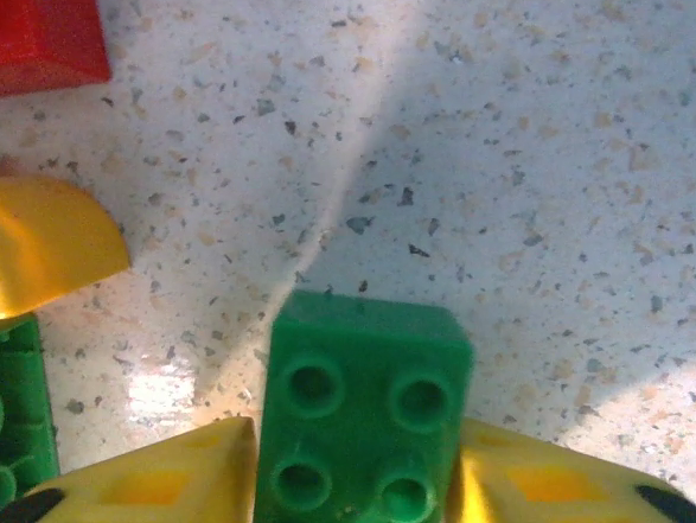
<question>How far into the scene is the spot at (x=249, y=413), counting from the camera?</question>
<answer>9.4 cm</answer>
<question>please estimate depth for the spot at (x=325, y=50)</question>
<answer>8.0 cm</answer>
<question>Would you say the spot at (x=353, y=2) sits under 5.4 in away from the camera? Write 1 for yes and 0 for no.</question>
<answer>1</answer>
